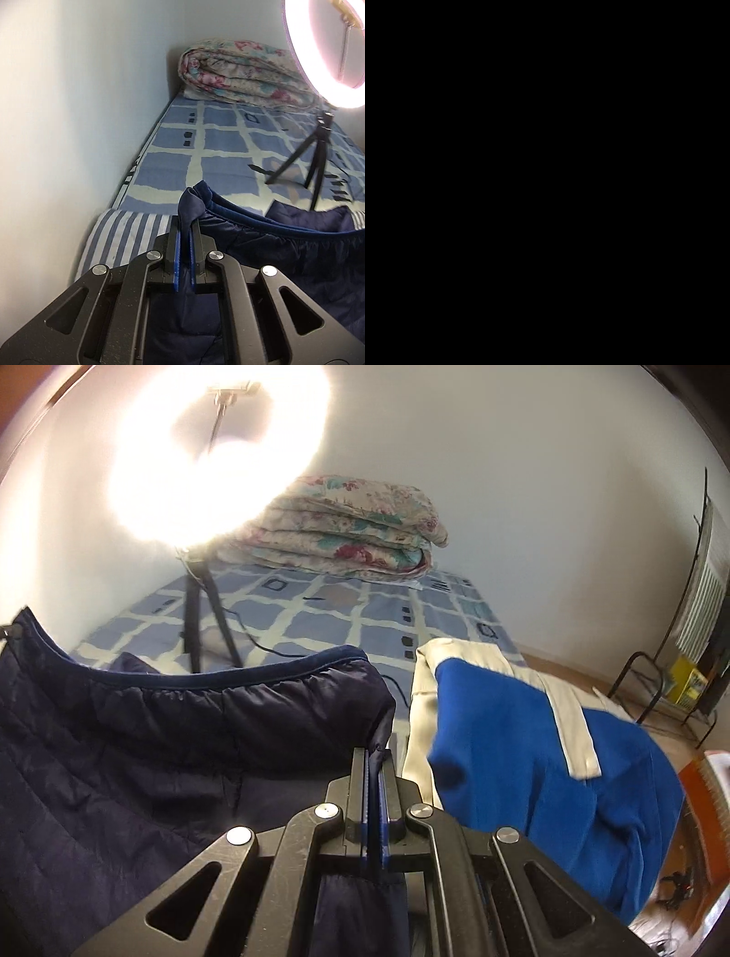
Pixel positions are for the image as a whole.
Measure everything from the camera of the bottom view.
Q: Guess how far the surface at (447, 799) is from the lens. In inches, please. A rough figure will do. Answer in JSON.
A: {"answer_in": 6}
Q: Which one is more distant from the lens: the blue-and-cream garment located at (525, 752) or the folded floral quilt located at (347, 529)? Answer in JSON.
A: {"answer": "folded floral quilt"}
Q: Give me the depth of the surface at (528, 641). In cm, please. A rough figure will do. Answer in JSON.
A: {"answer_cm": 138}
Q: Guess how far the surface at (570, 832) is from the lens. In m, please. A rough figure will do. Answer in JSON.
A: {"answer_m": 0.15}
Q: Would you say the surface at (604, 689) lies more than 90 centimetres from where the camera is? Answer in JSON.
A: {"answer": true}
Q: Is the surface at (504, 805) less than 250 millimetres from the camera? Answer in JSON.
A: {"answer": true}
